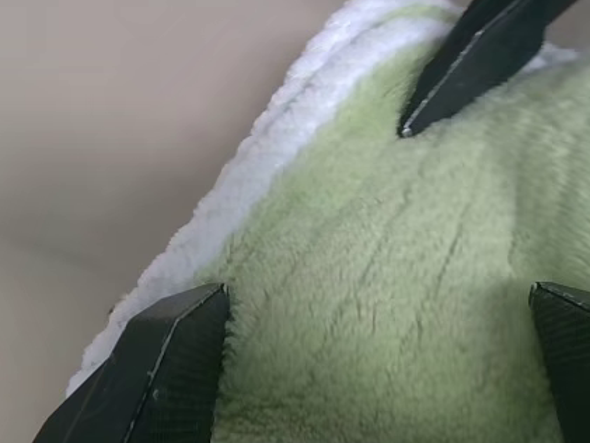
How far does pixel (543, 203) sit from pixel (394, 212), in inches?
1.1 inches
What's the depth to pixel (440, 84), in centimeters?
12.5 centimeters
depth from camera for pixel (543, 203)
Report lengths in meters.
0.103 meters
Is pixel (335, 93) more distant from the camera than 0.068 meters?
Yes
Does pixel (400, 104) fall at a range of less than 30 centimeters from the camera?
Yes
